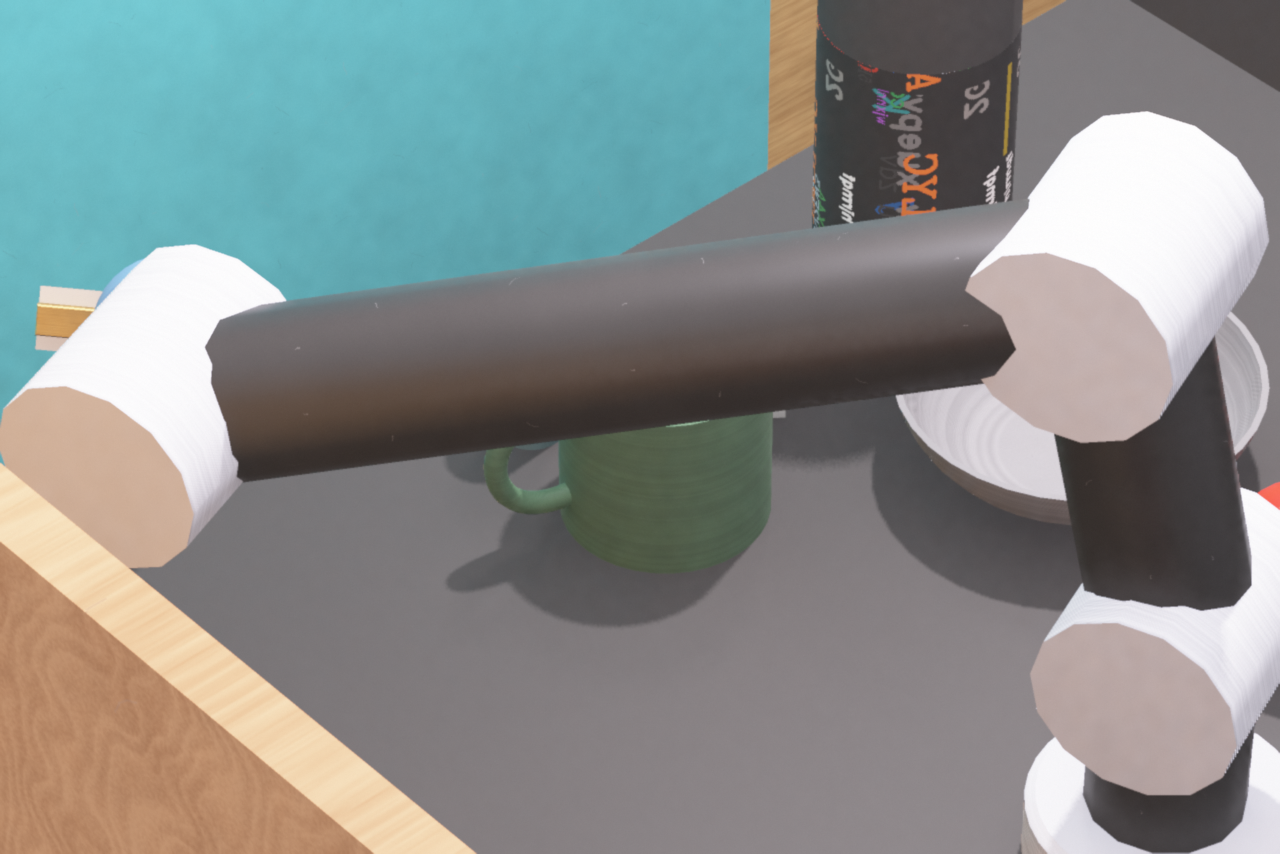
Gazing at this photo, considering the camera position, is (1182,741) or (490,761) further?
(490,761)

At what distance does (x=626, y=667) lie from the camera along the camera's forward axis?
2.137 m

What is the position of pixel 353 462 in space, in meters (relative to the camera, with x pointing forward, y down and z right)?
(1.907, 0.013, -0.106)

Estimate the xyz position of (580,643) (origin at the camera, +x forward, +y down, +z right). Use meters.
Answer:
(2.148, 0.090, -0.025)

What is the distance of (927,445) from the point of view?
7.129 ft

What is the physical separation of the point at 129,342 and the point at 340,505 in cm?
33.5

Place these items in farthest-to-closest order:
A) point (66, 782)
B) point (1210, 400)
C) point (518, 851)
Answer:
point (518, 851), point (1210, 400), point (66, 782)

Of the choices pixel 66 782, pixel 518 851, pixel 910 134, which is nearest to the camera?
pixel 66 782

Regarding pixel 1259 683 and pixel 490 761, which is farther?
pixel 490 761

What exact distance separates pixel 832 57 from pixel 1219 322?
0.372 m

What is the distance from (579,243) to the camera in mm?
2728

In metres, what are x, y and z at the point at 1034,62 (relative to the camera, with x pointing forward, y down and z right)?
(2.448, -0.172, 0.186)

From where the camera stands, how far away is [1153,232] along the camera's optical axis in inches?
72.47

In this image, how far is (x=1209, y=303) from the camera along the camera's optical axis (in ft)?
6.084

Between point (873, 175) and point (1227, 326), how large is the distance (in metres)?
0.167

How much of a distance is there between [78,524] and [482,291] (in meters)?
0.175

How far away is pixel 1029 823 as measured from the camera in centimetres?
202.5

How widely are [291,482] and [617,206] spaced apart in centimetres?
54.7

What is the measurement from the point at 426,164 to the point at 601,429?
731 millimetres

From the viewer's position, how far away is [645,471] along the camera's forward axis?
2143mm

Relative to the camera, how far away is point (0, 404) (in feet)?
8.127

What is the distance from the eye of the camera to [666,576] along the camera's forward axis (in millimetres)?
2179

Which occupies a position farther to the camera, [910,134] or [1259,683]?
[910,134]
